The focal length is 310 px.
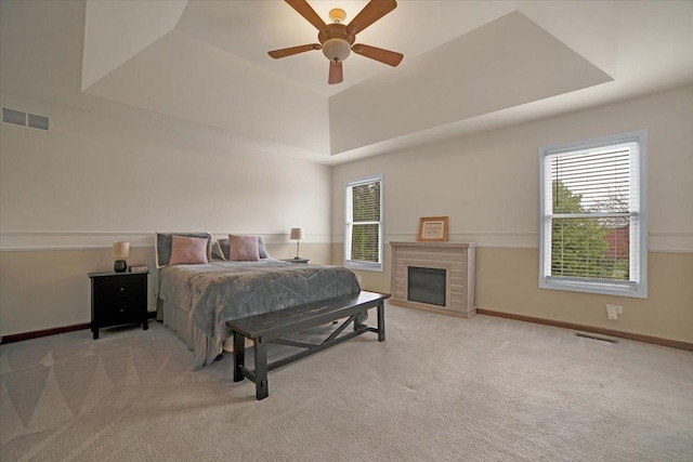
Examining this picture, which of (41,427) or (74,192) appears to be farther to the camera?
(74,192)

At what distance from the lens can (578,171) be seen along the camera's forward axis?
358 centimetres

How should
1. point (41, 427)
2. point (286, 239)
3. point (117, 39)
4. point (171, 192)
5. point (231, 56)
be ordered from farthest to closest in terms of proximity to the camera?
point (286, 239) > point (171, 192) > point (231, 56) > point (117, 39) > point (41, 427)

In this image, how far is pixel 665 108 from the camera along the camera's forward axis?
3.08 m

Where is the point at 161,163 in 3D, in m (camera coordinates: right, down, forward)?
(-2.57, -0.93, 4.25)

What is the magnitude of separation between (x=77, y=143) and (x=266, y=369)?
3.58 metres

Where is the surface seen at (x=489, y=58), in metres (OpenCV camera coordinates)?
(1.46, -1.75, 3.11)

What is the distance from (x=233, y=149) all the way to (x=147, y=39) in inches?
84.3

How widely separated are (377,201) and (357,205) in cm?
51

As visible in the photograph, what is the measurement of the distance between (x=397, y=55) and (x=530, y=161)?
238 centimetres

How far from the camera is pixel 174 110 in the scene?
3680 millimetres

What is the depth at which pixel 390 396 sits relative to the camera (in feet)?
6.83

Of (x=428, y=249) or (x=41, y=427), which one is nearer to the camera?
(x=41, y=427)

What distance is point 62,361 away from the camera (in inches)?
103

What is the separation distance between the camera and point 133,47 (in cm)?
293

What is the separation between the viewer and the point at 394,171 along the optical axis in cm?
538

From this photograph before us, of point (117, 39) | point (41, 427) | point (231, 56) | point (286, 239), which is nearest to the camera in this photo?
point (41, 427)

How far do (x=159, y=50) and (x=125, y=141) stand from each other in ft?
4.79

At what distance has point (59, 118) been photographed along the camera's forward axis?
3463mm

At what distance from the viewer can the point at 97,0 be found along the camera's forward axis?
2434mm

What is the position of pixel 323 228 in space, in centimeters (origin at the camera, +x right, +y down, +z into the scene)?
(-48, -5, 636)

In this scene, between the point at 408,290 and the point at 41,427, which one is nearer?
the point at 41,427

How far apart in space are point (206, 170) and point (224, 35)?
2169 millimetres
